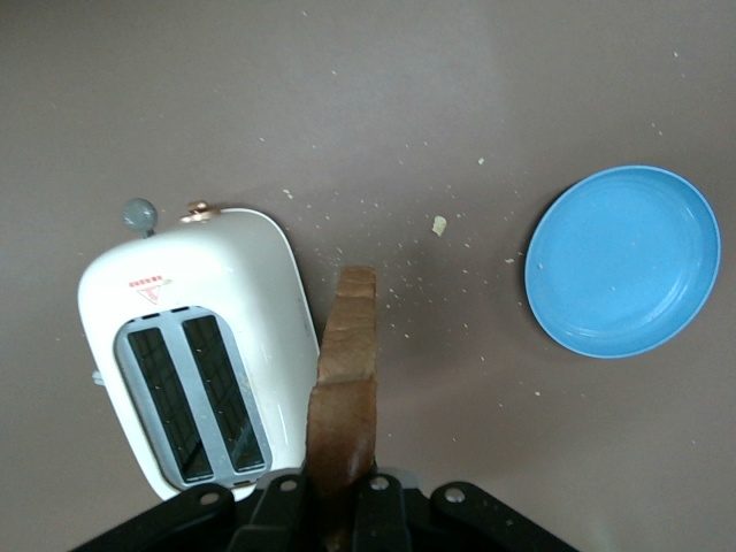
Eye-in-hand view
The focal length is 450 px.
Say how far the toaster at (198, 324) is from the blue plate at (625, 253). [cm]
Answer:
42.0 cm
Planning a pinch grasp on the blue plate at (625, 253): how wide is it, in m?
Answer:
0.198 m
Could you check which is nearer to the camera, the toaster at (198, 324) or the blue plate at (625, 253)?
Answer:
The toaster
